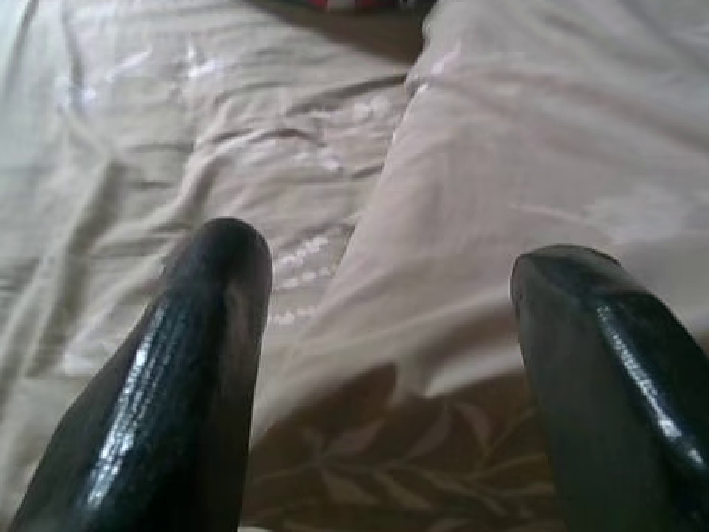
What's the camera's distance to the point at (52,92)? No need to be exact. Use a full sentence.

The distance from the camera to the point at (52,92) comes out to 72 cm.

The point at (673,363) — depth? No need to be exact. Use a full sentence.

The estimated depth of the point at (673,363) from the camera is 7 cm.

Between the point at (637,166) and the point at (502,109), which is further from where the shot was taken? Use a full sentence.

Between the point at (502,109) and the point at (637,166), the one lying at greater depth is the point at (502,109).

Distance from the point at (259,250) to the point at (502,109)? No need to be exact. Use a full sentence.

A string stretched from the point at (502,109) to the point at (259,250) would measure 42 cm.

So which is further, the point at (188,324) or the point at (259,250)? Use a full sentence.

Between the point at (188,324) and the point at (259,250), the object deeper in the scene is the point at (259,250).

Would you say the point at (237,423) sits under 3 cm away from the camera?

No

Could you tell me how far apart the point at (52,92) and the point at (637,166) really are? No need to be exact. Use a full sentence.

Going straight from the point at (52,92) to the point at (637,166) covers 63 cm.

